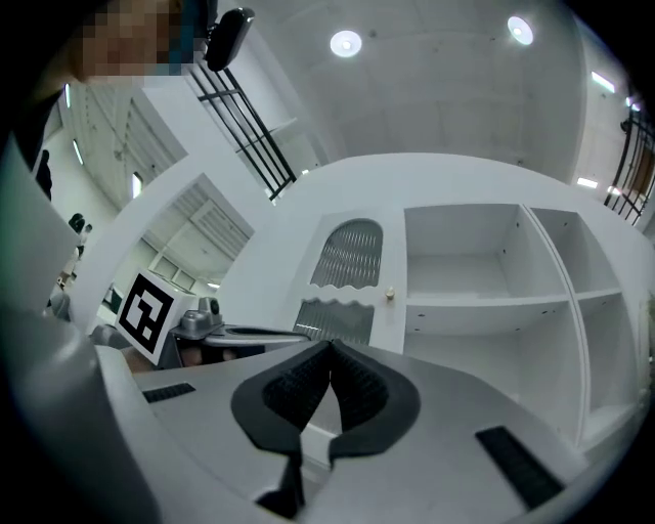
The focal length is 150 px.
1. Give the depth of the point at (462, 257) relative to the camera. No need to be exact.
approximately 52 cm
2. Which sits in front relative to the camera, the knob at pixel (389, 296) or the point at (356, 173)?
the knob at pixel (389, 296)
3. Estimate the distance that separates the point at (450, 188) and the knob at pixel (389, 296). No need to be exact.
approximately 100 cm
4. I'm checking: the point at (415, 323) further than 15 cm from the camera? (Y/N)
Y
